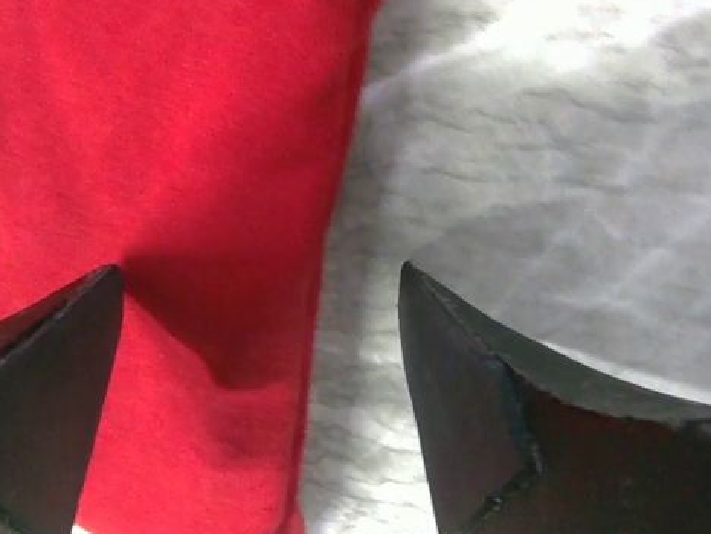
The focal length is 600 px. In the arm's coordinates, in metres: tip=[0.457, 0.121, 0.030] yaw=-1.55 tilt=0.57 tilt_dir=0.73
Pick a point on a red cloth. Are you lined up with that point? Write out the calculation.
Red cloth: at (69, 57)
Where the gripper would land: (257, 280)
Gap right in the picture ≈ -0.044 m
Gap up in the picture ≈ 0.053 m
Picture right, in the arm's axes = (cos(yaw), sin(yaw)) = (cos(-1.55), sin(-1.55)) = (0.021, -1.000)
Picture up, in the arm's axes = (-sin(yaw), cos(yaw)) = (1.000, 0.021)
Move = gap right × picture right + gap up × picture up = -0.044 × (0.021, -1.000) + 0.053 × (1.000, 0.021) = (0.052, 0.045) m
Target = tip + move = (0.457, 0.121) + (0.052, 0.045) = (0.509, 0.166) m
Length of the move = √(0.052² + 0.045²) = 0.069 m
Lined up (within 0.02 m)? 0.069 ≥ 0.02, so no
